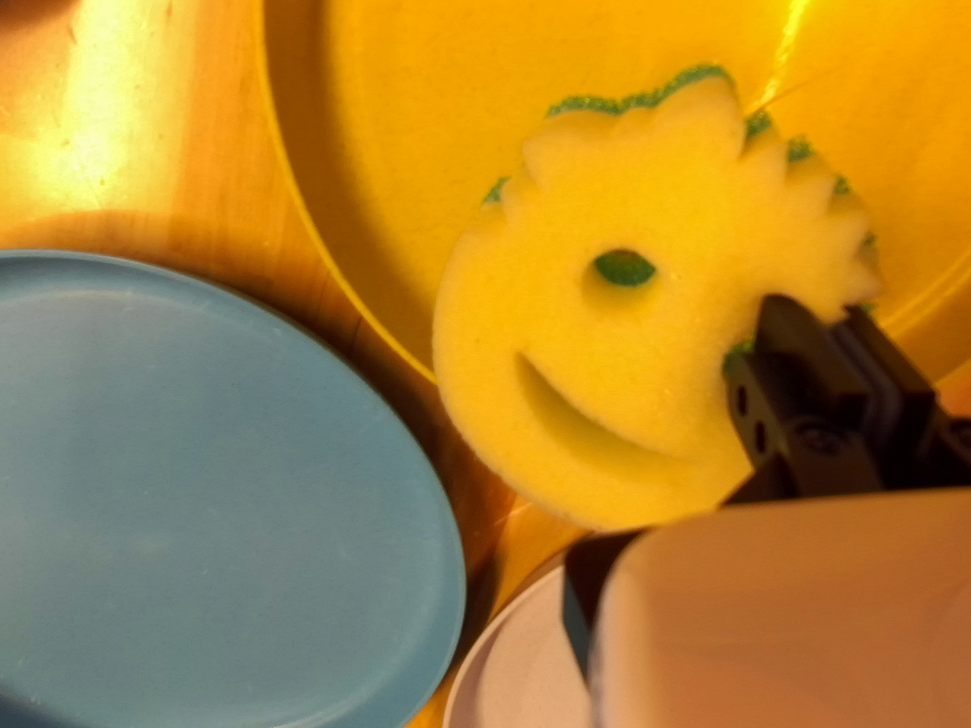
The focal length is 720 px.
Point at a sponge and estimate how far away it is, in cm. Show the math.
Position in the image: (644, 323)
Edge pixels: (511, 485), (759, 134)
Apparent size = sqrt((759 - 511)**2 + (485 - 134)**2) = 430 px
Physical size ~ 9.1 cm
Depth = focal length * physical size / apparent size = 720 * 9.1 / 430 = 15.2 cm
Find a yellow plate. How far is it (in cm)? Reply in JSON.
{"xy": [955, 121], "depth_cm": 21.7}
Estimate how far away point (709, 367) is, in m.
0.151
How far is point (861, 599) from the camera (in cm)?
6.8
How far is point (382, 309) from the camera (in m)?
0.224
